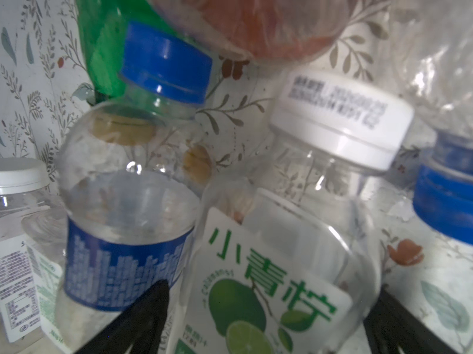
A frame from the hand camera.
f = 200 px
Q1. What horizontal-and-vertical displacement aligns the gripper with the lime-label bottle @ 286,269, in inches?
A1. right: 0.3 inches, up: 1.4 inches

